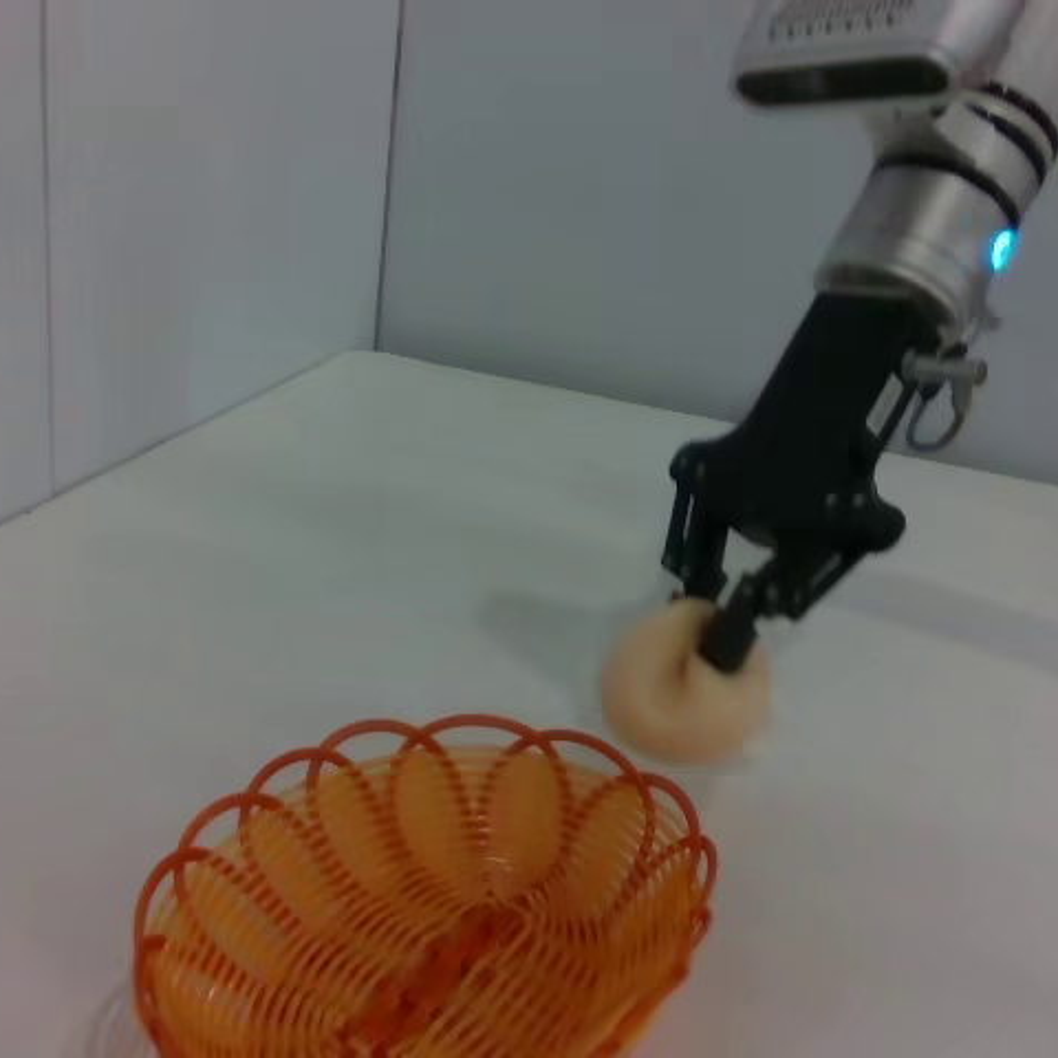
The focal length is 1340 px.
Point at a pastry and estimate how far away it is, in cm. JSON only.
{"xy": [682, 695], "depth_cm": 47.5}
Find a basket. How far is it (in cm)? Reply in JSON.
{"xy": [428, 904], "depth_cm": 39.1}
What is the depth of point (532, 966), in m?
0.377
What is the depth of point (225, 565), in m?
0.622
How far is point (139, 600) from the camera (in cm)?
58.3
